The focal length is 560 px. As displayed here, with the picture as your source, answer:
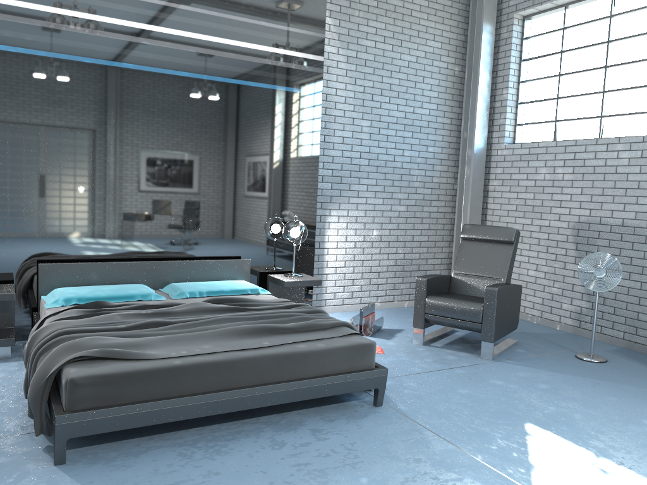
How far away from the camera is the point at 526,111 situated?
6.60 metres

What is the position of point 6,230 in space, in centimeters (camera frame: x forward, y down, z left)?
(449, -10, 255)

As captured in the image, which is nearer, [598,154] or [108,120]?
[108,120]

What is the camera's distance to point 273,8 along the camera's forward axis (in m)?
5.41

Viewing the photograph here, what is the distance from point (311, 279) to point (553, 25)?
156 inches

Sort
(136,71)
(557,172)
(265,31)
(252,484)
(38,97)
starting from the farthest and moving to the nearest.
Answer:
(557,172) > (265,31) > (136,71) > (38,97) > (252,484)

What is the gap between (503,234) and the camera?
5.33 meters

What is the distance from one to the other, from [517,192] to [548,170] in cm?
47

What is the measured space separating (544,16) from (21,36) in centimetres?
535

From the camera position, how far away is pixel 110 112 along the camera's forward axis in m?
4.78

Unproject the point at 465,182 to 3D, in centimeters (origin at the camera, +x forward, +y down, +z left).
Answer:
(689, -73, -175)

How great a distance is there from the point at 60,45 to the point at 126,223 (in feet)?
5.04

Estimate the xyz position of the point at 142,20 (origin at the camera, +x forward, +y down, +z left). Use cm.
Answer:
(483, -191, 156)

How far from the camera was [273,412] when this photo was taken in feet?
11.2

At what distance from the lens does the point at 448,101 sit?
6.79 m

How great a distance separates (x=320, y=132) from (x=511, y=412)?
138 inches

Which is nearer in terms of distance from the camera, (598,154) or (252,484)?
(252,484)

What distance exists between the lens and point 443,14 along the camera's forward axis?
6.62 meters

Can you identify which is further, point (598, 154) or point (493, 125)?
point (493, 125)

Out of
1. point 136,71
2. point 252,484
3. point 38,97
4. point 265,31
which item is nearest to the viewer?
point 252,484

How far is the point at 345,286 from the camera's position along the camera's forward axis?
6339mm

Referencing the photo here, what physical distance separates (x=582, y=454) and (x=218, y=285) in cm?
306

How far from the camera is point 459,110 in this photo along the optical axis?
22.6 feet
